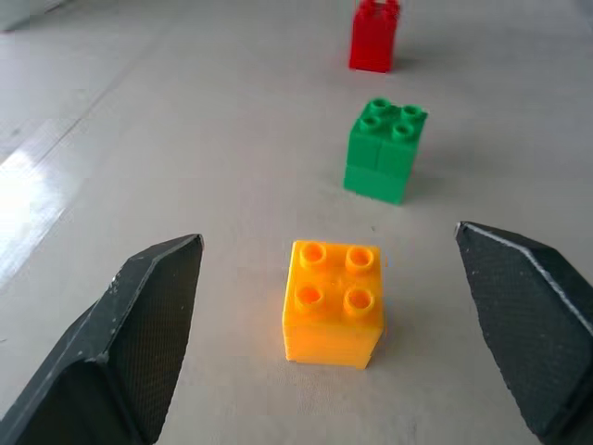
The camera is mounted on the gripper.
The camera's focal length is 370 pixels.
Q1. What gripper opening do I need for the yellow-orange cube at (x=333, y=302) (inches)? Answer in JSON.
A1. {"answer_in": 1.2}

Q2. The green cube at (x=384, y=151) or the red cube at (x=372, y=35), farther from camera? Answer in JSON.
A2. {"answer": "red cube"}

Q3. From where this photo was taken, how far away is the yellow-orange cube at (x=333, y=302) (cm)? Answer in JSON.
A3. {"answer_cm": 11.3}

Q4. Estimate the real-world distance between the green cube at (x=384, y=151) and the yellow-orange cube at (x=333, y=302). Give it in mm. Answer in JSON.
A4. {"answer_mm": 85}

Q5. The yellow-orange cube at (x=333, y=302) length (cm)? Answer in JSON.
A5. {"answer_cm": 4.4}

